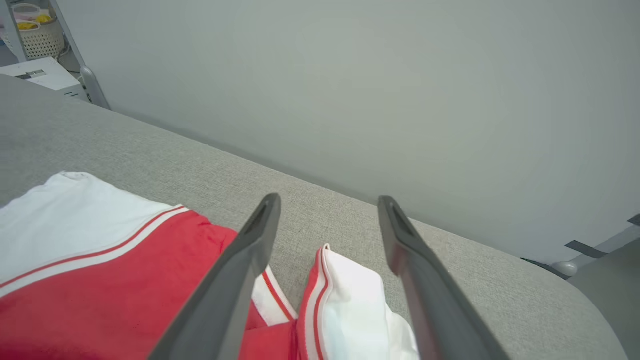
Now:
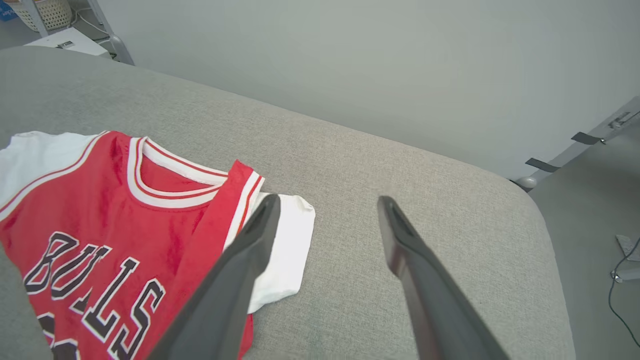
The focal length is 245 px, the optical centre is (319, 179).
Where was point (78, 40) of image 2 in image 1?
[51, 69]
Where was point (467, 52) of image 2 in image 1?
[501, 109]
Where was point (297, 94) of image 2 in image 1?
[285, 145]
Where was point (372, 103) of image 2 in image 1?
[376, 162]
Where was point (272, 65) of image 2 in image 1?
[257, 111]
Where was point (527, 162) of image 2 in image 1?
[567, 244]
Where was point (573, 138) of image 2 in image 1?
[630, 220]
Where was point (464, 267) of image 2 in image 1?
out of view
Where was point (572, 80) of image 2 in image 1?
[635, 152]
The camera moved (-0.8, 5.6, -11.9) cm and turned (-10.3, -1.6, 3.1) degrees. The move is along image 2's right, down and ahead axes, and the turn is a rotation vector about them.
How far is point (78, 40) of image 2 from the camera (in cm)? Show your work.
In image 1: (51, 69)
Lens distortion: too large to triangulate
Depth ≈ 78.6 cm
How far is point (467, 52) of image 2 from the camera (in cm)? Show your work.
In image 1: (501, 109)
Lens distortion: small
With the camera's turn undone = (501, 109) rotated by (10.3, 1.6, -3.1) degrees = (521, 45)
Parallax in x = 521 - 467 = 54 px
Pixels from centre = 521 - 319 = 202 px
Depth = (focal length × move right - pixels from centre × move ahead) / parallax = (245 × (-0.8) - 202 × (-11.9)) / 54 = (-196 - (-2403.8)) / 54 = 2207.8 / 54 = 40.9 cm
